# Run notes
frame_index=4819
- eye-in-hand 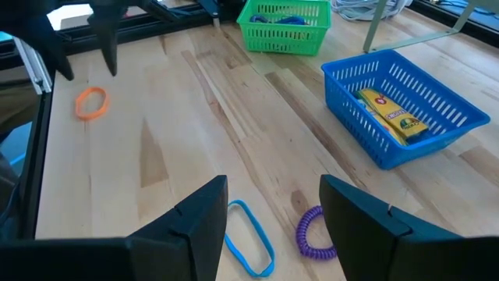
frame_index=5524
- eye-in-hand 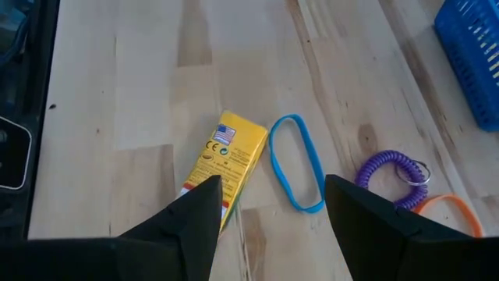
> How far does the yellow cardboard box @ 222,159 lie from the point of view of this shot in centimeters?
18 centimeters
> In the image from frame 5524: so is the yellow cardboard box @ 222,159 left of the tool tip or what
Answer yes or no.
yes
